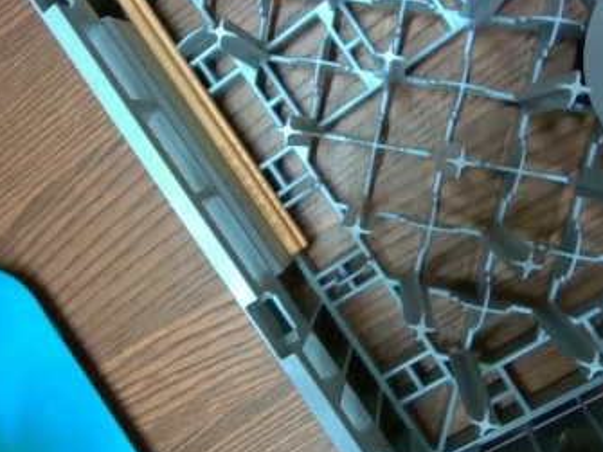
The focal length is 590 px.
Q1. Work out how far the surface at (x=110, y=47) is from the camera's viewpoint. Answer in a sentence.
A1. The z-distance from the camera to the surface at (x=110, y=47) is 11 inches.

Q2. Can you estimate how far the surface at (x=197, y=9) is from the surface at (x=22, y=427)? Answer in a sentence.
A2. From the surface at (x=22, y=427) to the surface at (x=197, y=9) it is 12 inches.

Q3. depth from camera for the surface at (x=197, y=9)
Answer in a sentence.
A3. In this image, the depth of the surface at (x=197, y=9) is roughly 14 inches.

Q4. Say the depth of the surface at (x=339, y=29). Answer in a sentence.
A4. The z-distance from the camera to the surface at (x=339, y=29) is 13 inches.

